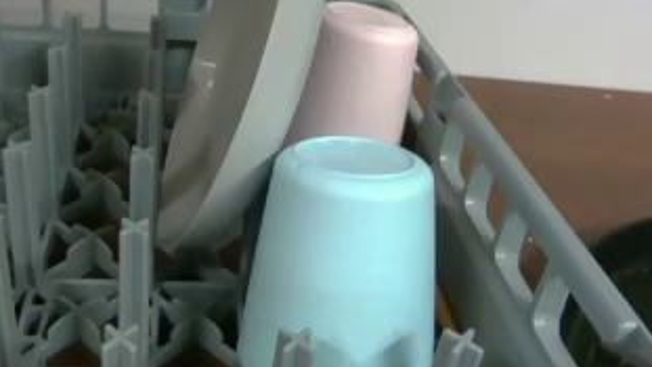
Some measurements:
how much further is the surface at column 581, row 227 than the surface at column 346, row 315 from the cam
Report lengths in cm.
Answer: Approximately 22.4 centimeters
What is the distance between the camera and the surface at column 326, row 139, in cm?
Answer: Approximately 26.5 centimeters
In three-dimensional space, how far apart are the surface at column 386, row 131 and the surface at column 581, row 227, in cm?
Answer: Approximately 17.9 centimeters
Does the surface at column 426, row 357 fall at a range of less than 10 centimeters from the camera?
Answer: No
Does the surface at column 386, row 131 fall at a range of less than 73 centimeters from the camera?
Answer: Yes
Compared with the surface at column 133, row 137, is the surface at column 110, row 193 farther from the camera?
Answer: No
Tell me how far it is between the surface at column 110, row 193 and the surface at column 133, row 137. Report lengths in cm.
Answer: Approximately 7.4 centimeters
